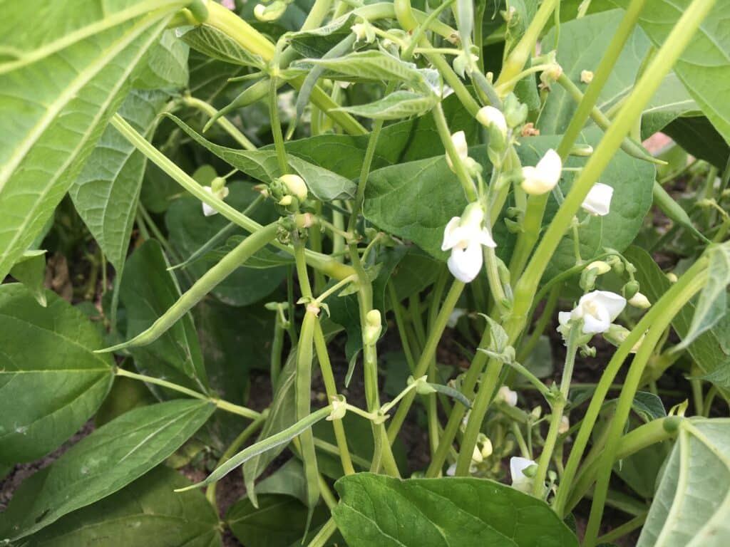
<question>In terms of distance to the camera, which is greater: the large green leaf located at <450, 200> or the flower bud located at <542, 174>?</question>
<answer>the large green leaf</answer>
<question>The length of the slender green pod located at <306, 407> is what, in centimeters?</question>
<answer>roughly 8.5 cm</answer>
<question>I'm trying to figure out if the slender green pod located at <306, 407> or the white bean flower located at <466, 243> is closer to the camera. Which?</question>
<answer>the white bean flower</answer>
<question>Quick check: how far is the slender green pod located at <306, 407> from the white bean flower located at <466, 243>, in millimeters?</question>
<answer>roughly 115 mm</answer>
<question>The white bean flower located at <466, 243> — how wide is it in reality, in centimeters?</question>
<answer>roughly 1.6 cm</answer>
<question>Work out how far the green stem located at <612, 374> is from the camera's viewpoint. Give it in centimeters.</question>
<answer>roughly 36.1 cm</answer>
